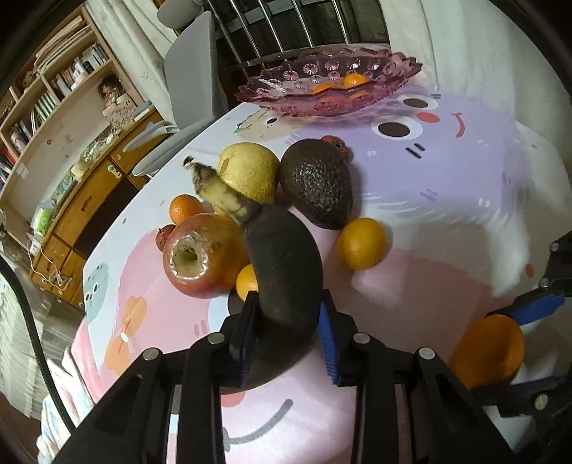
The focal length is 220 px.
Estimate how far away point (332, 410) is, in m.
0.103
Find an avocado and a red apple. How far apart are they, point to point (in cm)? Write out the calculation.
Avocado: at (314, 173), depth ≈ 14.7 cm
Red apple: at (205, 255), depth ≈ 13.6 cm
Gap in the image plane ≈ 9.1 cm
Depth gap = 14.7 - 13.6 = 1.1 cm
Distance = √(gap in the image plane² + depth gap²) = √(9.1² + 1.1²) = 9.2 cm
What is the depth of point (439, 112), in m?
0.214
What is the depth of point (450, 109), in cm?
21.1
